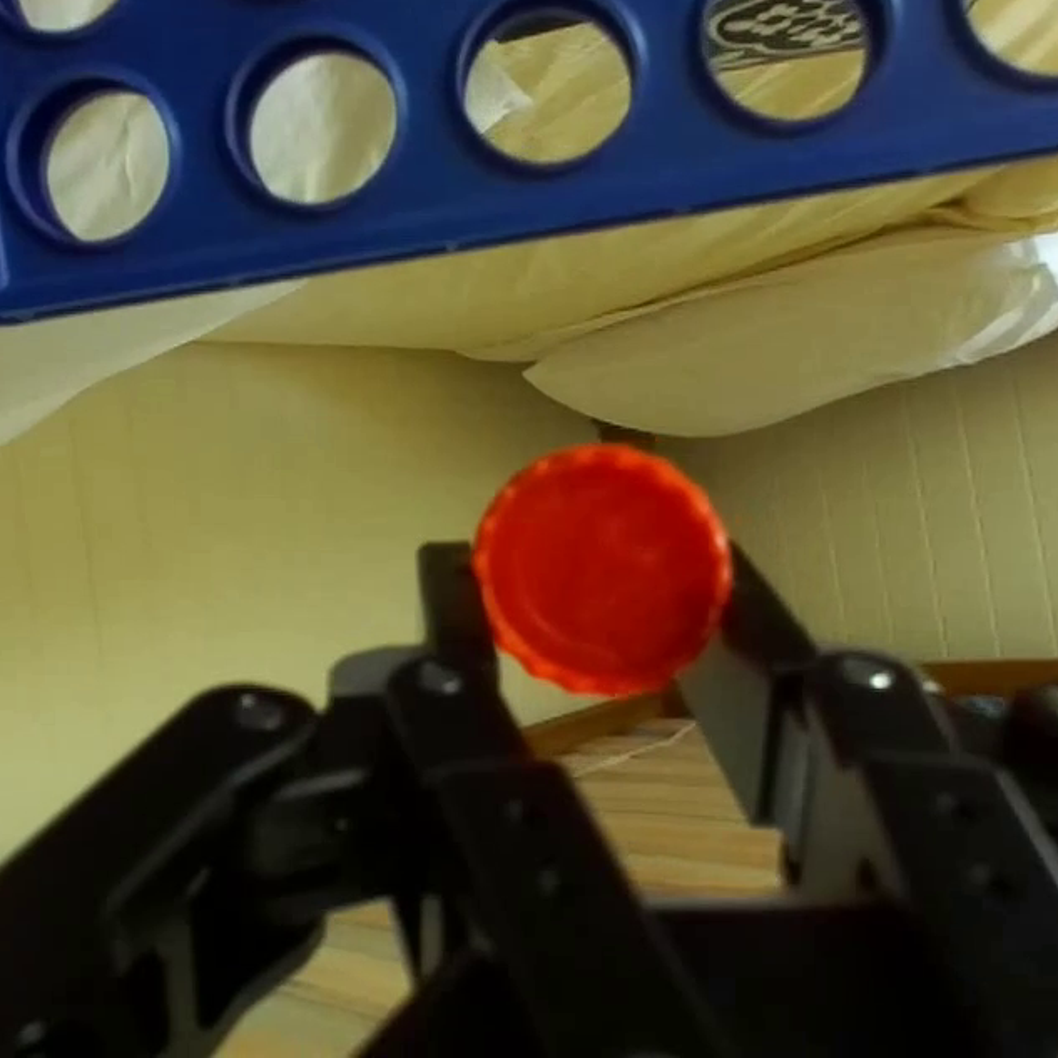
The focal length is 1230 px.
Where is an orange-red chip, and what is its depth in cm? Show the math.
Location: (602, 554)
Opposite edges: (475, 569), (731, 569)
Size in the image = 731 − 475 = 256 px
Real size ≈ 3.1 cm
Depth = focal length × real size / size in the image = 1230 × 3.1 / 256 = 14.9 cm
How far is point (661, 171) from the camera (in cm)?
17.4
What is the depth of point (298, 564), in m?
1.72
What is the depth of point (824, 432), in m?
1.93
